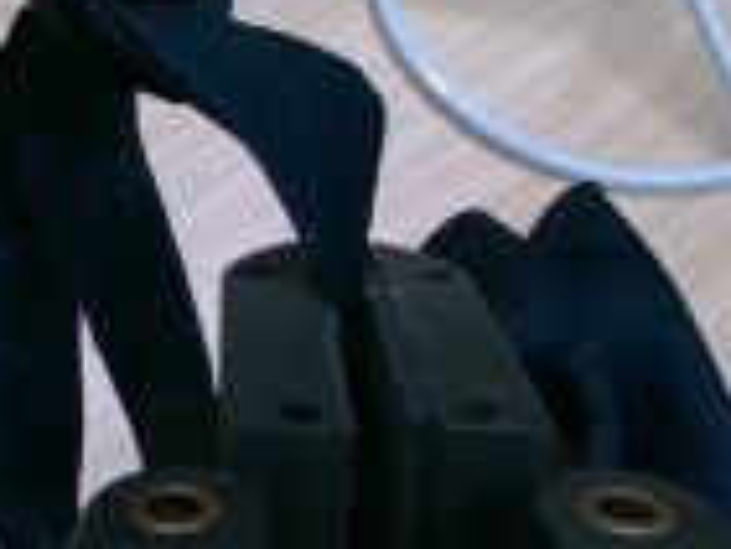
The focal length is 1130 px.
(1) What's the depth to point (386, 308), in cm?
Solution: Its depth is about 10.1 cm.
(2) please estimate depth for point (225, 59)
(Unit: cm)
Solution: Roughly 10.7 cm.
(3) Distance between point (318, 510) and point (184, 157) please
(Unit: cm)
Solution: approx 20.1 cm
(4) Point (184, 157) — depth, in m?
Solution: The camera is 0.276 m from point (184, 157).
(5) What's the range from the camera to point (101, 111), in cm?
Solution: Maybe 12.1 cm.
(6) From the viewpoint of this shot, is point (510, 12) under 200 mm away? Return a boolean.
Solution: false
